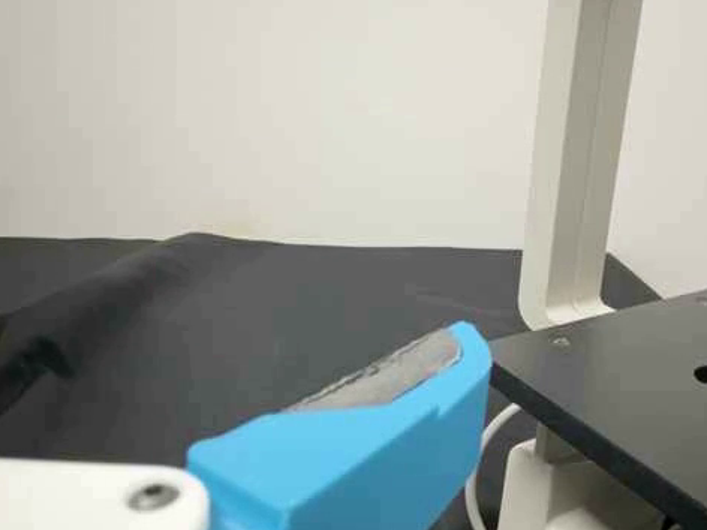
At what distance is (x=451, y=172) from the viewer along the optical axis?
3.424ft

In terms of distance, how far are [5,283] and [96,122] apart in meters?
0.303

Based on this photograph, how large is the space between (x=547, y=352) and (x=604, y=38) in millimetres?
154

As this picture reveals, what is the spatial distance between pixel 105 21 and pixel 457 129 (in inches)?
22.69

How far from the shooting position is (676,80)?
0.901m

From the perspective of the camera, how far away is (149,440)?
0.571 meters

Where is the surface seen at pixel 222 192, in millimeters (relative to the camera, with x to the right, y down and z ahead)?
(-219, -123, 1113)

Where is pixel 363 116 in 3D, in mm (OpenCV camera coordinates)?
(16, -238, 1039)

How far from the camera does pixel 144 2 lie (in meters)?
1.035

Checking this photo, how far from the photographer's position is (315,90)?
3.411 ft

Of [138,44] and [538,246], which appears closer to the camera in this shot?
[538,246]

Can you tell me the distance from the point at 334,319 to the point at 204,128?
0.453m

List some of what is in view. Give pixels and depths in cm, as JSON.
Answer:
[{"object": "black microscope stage", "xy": [692, 409], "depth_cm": 23.7}]

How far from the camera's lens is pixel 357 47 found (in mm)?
1009

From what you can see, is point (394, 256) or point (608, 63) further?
point (394, 256)

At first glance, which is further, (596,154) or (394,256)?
(394,256)

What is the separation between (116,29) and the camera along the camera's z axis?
1.055 metres

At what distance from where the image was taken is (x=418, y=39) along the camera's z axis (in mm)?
993
